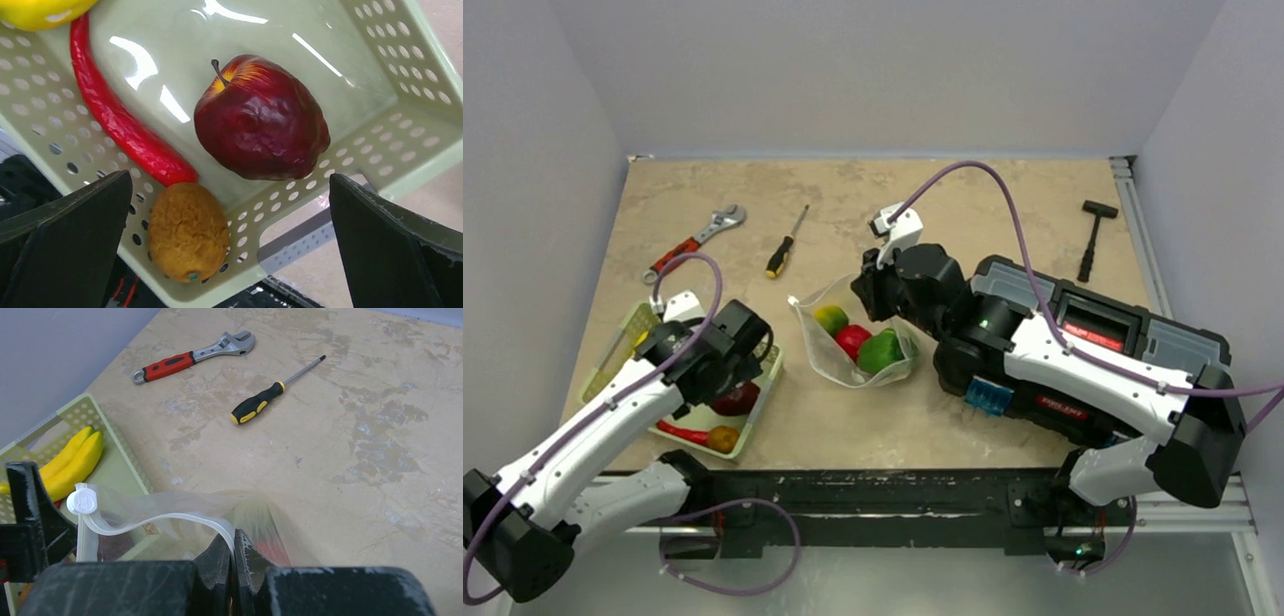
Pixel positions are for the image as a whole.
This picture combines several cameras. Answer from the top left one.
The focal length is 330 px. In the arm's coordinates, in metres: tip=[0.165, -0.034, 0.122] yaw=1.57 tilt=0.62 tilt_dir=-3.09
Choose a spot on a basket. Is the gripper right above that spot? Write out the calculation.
Basket: at (407, 62)
Spot straight below the gripper: (235, 149)
Gap right in the picture ≈ 0.099 m
Gap up in the picture ≈ 0.051 m
Picture right, in the arm's axes = (cos(yaw), sin(yaw)) = (cos(1.57), sin(1.57)) = (0.001, 1.000)
Picture up, in the arm's axes = (-sin(yaw), cos(yaw)) = (-1.000, 0.001)
Move = gap right * picture right + gap up * picture up = 0.099 * (0.001, 1.000) + 0.051 * (-1.000, 0.001) = (-0.051, 0.099) m
Target = tip + move = (0.165, -0.034) + (-0.051, 0.099) = (0.114, 0.065) m
Distance to move = sqrt((-0.051)^2 + 0.099^2) = 0.111 m
Lined up (within 0.02 m)? 0.111 >= 0.02, so no
